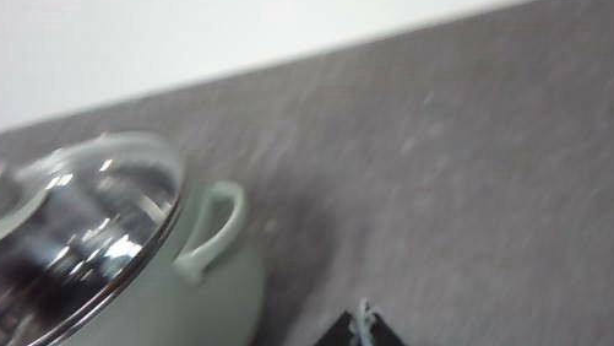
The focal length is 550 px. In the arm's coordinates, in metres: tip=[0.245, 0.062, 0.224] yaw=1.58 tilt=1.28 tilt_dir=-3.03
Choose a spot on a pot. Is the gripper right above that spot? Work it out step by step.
Pot: at (124, 317)
Spot straight below the gripper: below the image
Gap right in the image ≈ -0.178 m
Gap up in the image ≈ 0.127 m
Image right, in the arm's axes = (cos(yaw), sin(yaw)) = (cos(1.58), sin(1.58)) = (-0.009, 1.000)
Image up, in the arm's axes = (-sin(yaw), cos(yaw)) = (-1.000, -0.009)
Move = gap right × image right + gap up × image up = -0.178 × (-0.009, 1.000) + 0.127 × (-1.000, -0.009) = (-0.125, -0.179) m
New position = tip + move = (0.245, 0.062) + (-0.125, -0.179) = (0.120, -0.117) m
Length of the move = √((-0.125)² + (-0.179)²) = 0.218 m
Lined up (within 0.02 m)? 0.218 ≥ 0.02, so no
